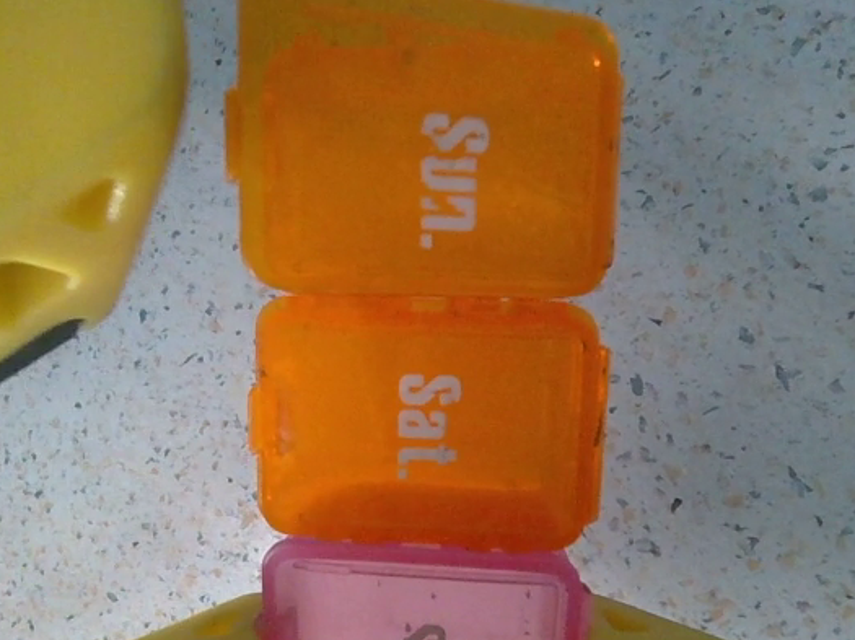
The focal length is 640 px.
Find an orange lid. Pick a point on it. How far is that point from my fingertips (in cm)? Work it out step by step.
Where the fingertips would meet: pixel (423, 630), depth ≈ 9.3 cm
Orange lid: pixel (424, 144), depth ≈ 6.8 cm
Forward = object depth - fingertip depth = 6.8 - 9.3 = -2.5 cm
Right of the fingertips ≈ 0.0 cm
Down from the fingertips ≈ -6.1 cm
Straight-line distance = √(forward² + right² + down²) = √((-2.5)² + 0.0² + (-6.1)²) = 6.6 cm
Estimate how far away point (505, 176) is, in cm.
6.8
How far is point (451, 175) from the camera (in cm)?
6.8
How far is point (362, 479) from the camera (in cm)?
7.3
